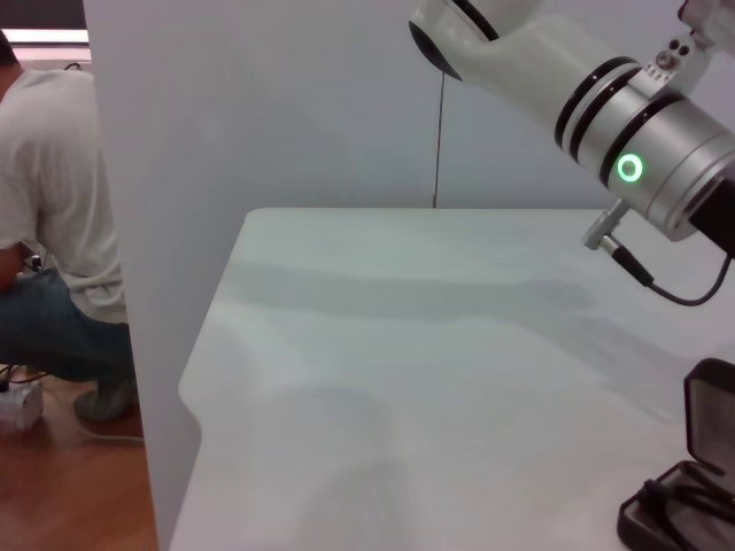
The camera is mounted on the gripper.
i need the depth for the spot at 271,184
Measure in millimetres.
798
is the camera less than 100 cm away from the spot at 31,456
no
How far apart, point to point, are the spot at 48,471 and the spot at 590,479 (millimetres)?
1339
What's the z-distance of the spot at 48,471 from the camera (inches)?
55.7
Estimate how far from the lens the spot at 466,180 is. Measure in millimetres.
789
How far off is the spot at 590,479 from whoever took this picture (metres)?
0.356
